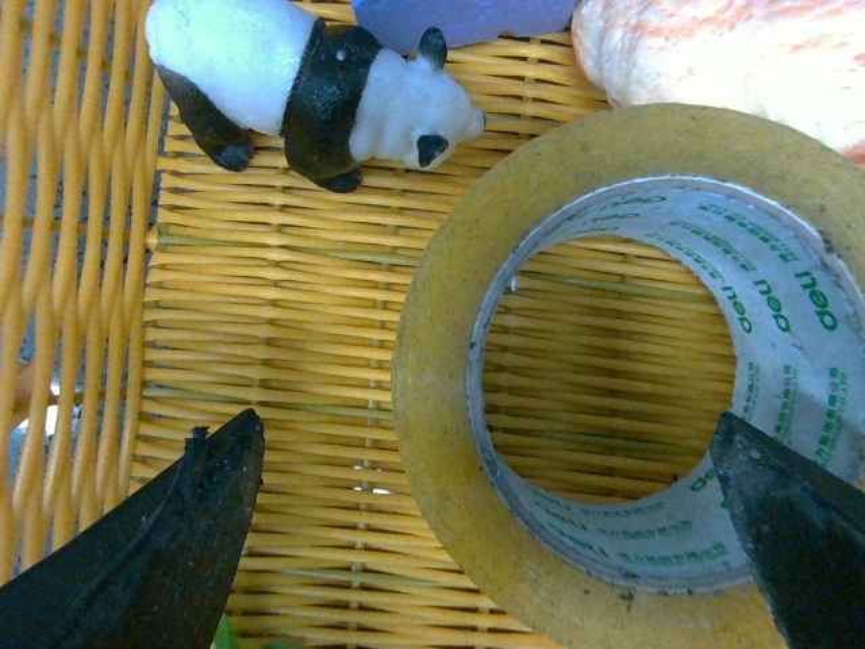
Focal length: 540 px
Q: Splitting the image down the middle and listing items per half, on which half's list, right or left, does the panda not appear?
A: right
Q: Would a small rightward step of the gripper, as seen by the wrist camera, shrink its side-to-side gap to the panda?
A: no
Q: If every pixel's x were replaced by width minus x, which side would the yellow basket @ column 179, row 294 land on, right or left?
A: right
